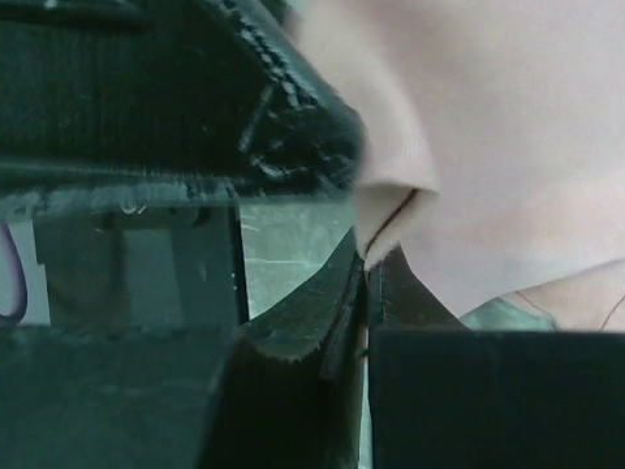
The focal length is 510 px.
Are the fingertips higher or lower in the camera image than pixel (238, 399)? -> higher
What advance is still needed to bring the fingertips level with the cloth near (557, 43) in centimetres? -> approximately 8.9 centimeters
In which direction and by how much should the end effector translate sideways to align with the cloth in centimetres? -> 7.1 centimeters right
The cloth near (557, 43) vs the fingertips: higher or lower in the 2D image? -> higher
